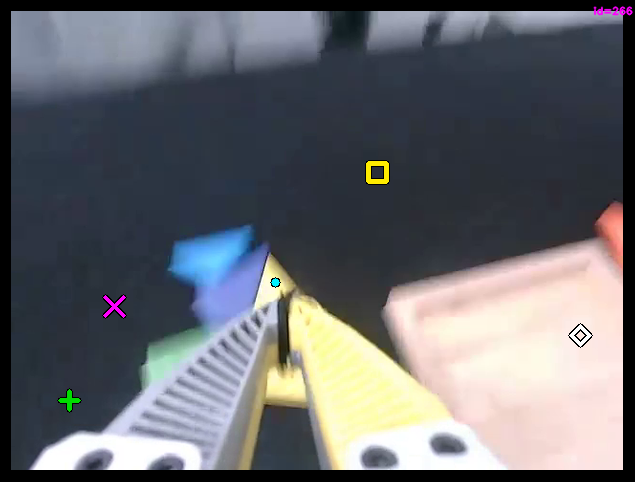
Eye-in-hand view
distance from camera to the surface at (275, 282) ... 0.223 m
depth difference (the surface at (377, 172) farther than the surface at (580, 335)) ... 0.085 m
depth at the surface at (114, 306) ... 0.228 m
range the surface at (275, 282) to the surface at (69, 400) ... 0.107 m
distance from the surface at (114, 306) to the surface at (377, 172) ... 0.175 m
